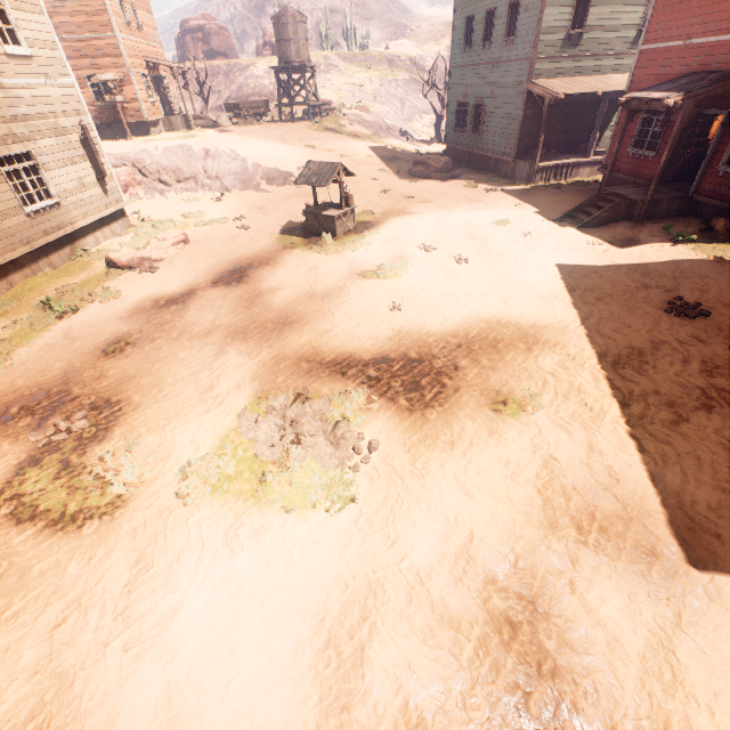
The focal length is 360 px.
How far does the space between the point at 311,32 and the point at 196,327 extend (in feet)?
247

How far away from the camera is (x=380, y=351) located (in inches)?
295

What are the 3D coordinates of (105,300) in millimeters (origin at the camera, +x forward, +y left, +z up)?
(10117, 7193, 1786)

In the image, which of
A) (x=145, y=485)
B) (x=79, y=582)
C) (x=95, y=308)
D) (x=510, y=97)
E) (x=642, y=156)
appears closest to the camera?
(x=79, y=582)

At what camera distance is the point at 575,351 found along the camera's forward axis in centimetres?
720

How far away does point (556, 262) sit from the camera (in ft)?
34.9

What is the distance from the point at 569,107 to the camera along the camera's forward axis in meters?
18.3

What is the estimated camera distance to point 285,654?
3.63 meters

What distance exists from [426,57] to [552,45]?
3773cm

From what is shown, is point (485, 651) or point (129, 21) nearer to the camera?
point (485, 651)

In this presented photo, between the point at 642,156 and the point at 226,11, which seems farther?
the point at 226,11

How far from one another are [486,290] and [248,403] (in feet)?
21.5

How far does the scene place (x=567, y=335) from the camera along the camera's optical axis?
25.1ft

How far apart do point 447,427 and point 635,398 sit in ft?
10.7

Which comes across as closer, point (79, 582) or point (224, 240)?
point (79, 582)

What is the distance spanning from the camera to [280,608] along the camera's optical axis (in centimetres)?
395

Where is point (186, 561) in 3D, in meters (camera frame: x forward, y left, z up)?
(4.39, 2.15, -2.37)

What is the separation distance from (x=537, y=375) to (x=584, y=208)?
1014 cm

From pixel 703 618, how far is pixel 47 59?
66.6 ft

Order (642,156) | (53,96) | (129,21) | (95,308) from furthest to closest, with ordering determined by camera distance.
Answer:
(129,21) > (642,156) > (53,96) > (95,308)

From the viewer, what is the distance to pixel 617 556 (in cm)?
417

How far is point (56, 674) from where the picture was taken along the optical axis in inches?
141

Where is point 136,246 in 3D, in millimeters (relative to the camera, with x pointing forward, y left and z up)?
(13578, 8508, 4392)
